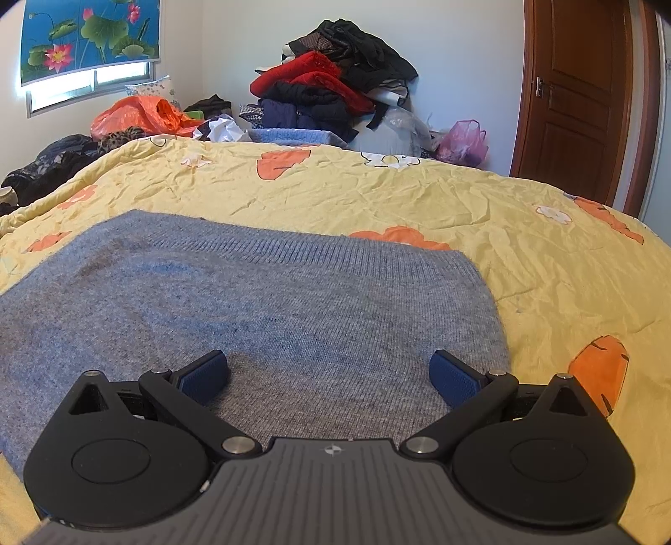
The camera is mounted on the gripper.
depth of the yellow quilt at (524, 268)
0.239 m
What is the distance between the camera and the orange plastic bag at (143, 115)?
0.753 m
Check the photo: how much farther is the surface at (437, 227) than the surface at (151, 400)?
0.235 m
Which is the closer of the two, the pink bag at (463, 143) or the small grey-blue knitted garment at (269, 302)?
the small grey-blue knitted garment
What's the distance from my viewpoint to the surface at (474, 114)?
1.749 m
